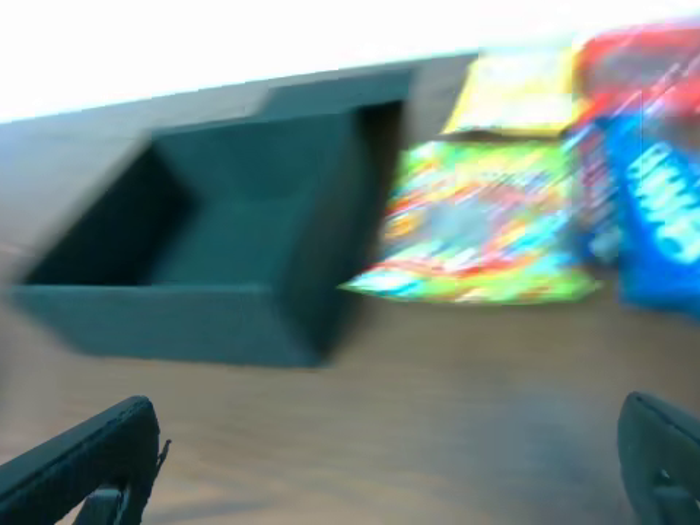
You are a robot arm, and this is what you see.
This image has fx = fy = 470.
to point at the yellow packet how must the gripper move in left right and up down
Report lengths in inches.
right by 4.8, up by 1.0
can u tell if the blue Oreo pack near (681, 277) is left or right of gripper
right
would 20 in of forward travel leave the gripper short of the yellow packet
Reply YES or NO.
NO
